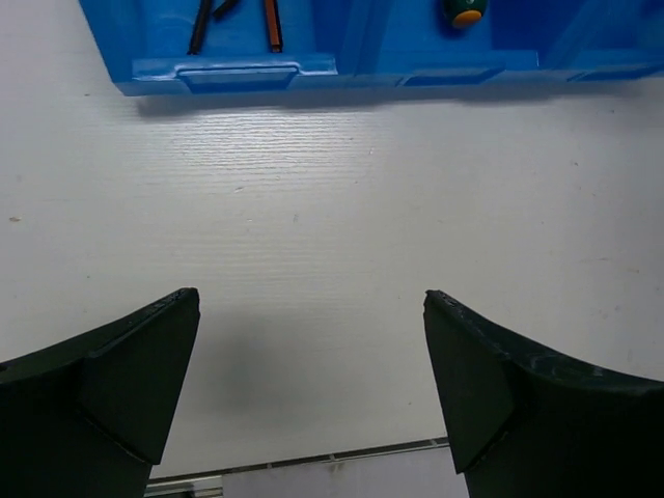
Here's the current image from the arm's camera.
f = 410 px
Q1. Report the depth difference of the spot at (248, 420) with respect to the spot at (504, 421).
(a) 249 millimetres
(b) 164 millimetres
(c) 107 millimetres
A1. a

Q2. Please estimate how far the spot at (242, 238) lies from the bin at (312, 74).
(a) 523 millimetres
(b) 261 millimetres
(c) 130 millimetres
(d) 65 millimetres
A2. c

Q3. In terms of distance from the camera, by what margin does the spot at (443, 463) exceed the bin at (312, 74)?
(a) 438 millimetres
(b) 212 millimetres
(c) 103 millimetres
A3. c

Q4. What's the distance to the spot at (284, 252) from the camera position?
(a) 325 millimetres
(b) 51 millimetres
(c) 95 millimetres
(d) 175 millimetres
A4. a

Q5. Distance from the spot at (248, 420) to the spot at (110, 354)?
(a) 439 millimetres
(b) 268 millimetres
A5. b

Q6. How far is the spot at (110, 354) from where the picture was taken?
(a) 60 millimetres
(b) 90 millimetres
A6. b

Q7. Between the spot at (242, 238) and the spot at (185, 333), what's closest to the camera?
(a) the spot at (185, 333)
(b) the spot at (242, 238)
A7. a

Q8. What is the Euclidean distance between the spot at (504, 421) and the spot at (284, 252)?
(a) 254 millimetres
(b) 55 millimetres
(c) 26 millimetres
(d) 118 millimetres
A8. a

